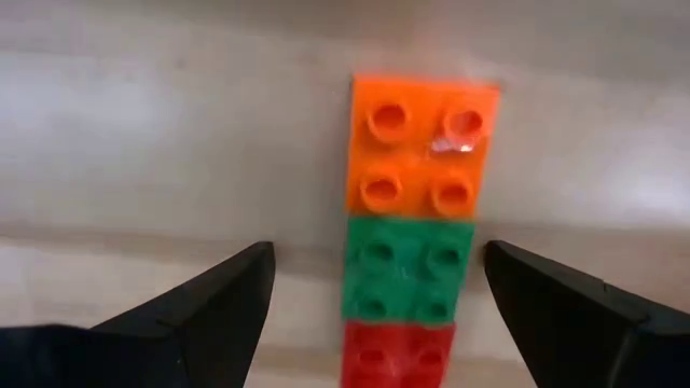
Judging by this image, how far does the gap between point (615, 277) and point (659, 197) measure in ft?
0.093

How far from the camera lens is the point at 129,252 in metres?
0.109

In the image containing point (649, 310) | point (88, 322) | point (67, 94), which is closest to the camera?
point (649, 310)

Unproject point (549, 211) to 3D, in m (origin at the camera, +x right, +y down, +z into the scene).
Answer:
(0.059, 0.005, 0.104)

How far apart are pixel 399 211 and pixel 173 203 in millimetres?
67

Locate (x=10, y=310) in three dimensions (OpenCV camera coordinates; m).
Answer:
(-0.115, 0.039, 0.117)

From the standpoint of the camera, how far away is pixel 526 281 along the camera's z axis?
85 millimetres

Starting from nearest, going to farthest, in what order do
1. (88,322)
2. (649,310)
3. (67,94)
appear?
(649,310)
(67,94)
(88,322)

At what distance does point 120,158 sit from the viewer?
9.8 cm

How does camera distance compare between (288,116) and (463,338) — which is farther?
(463,338)

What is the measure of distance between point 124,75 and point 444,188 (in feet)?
0.280

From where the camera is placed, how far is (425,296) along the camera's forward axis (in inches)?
3.58

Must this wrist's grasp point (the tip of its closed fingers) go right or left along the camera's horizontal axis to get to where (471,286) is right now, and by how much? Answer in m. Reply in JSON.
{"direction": "right", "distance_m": 0.028}

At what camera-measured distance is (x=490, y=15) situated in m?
0.084

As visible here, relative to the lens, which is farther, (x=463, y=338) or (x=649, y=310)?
(x=463, y=338)

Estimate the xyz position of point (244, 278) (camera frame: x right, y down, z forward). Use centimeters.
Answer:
(-2.5, 2.0, 8.2)

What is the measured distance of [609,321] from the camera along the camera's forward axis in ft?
0.203

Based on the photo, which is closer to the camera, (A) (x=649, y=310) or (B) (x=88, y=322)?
(A) (x=649, y=310)

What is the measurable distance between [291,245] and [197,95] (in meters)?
0.050

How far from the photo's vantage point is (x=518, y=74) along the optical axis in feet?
0.293

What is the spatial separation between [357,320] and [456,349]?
1.97 inches

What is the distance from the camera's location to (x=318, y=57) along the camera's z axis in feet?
0.288

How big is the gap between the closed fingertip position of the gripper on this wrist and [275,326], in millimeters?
46

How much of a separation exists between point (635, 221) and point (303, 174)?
0.101 meters

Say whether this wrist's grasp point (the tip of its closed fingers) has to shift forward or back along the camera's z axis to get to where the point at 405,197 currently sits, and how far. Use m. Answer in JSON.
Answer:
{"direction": "back", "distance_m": 0.029}

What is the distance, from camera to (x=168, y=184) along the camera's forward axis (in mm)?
100

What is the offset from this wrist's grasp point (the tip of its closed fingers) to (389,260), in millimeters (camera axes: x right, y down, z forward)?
(-1, -2, -23)
